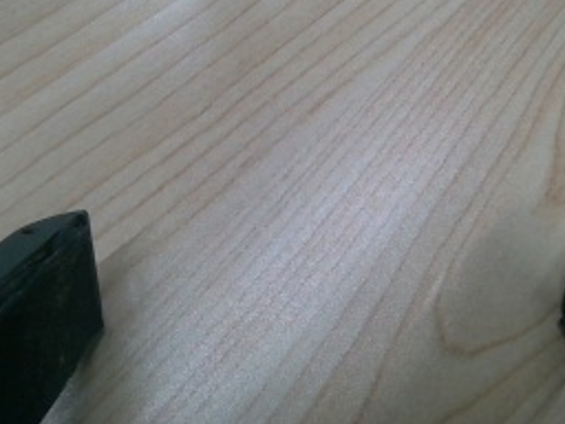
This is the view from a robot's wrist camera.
The distance between the lens and the surface at (208, 191) is 107 mm.
The surface at (563, 365) lies at roughly 91 mm from the camera.
Of the surface at (292, 71) and the surface at (268, 361), the camera is farther from the surface at (292, 71).
From the lens, the surface at (449, 138) is about 113 mm away.
The estimated depth of the surface at (548, 228) from the camera is 103 mm.
